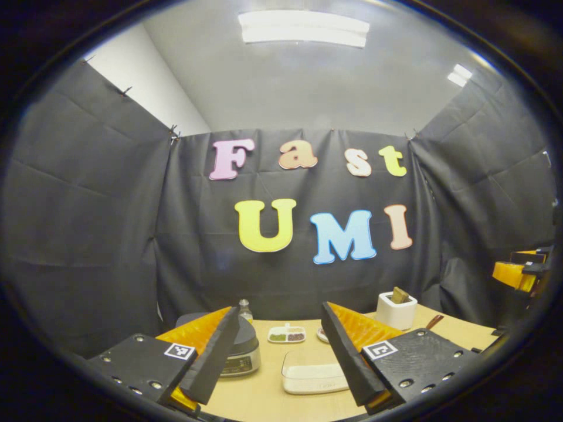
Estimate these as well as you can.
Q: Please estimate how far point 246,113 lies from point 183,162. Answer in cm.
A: 220.7 cm
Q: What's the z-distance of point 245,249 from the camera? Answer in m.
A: 1.026 m
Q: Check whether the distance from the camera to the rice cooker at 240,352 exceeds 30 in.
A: no
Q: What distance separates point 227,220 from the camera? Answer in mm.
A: 1087 mm
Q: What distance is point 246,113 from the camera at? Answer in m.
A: 2.859 m
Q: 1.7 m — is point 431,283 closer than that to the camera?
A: yes
